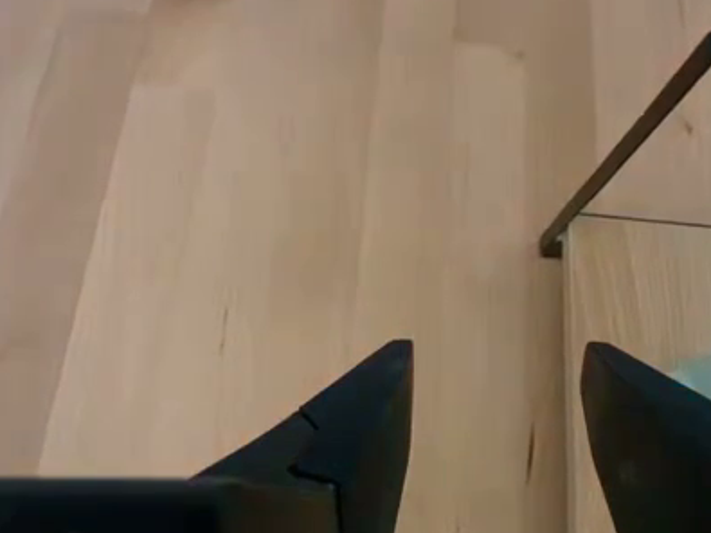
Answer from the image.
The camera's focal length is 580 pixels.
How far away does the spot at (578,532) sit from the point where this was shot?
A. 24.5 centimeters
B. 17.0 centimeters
A
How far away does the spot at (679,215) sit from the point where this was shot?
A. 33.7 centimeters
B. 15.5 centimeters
A
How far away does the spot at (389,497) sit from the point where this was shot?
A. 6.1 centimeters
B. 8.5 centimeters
B
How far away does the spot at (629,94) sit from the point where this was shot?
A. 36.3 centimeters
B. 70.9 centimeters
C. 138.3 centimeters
A
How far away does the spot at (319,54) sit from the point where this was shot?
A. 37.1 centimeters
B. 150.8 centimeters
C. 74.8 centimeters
A
